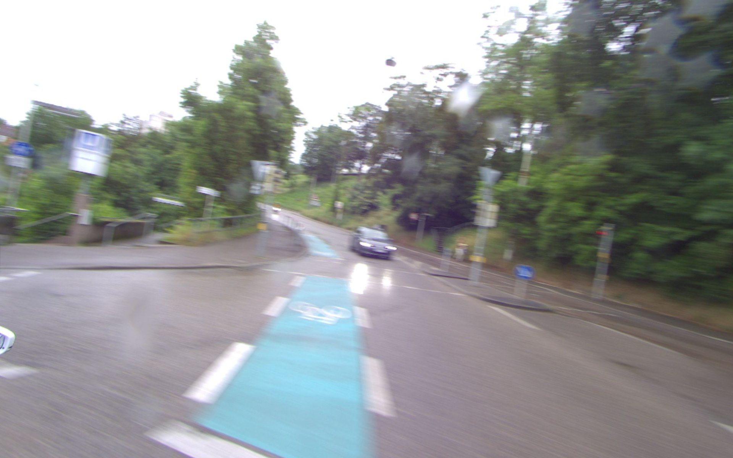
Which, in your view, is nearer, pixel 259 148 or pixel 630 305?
pixel 630 305

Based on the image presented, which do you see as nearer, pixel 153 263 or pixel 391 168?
pixel 153 263

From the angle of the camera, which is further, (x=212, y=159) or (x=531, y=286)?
(x=531, y=286)

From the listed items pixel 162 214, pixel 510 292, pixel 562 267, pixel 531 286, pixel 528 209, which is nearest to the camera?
pixel 510 292

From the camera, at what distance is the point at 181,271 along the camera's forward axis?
29.7 ft

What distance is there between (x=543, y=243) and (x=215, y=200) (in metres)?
18.1

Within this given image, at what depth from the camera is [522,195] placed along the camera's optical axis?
981 inches

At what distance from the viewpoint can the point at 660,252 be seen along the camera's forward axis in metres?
18.6

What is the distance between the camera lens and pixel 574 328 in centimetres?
869

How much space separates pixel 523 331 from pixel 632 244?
42.6 feet

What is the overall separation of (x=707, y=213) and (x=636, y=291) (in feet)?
16.2

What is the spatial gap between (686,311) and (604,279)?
2945 mm

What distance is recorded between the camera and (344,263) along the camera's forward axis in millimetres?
15355

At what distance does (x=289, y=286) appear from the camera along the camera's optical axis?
29.5ft

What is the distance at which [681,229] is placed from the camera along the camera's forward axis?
1481 cm

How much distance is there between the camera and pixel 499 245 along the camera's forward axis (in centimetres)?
2762

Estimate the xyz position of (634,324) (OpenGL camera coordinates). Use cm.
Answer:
(828, -255, -1171)

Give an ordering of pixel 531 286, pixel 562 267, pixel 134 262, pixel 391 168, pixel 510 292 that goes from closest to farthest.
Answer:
pixel 134 262 < pixel 510 292 < pixel 531 286 < pixel 562 267 < pixel 391 168

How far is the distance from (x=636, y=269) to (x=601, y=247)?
1.79m

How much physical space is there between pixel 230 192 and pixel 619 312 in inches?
717

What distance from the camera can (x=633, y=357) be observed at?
6.76 meters

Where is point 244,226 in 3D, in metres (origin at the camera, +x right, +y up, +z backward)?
(-6.34, 0.62, -19.33)

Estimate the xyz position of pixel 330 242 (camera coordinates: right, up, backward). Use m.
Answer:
(-2.45, -0.21, -24.54)
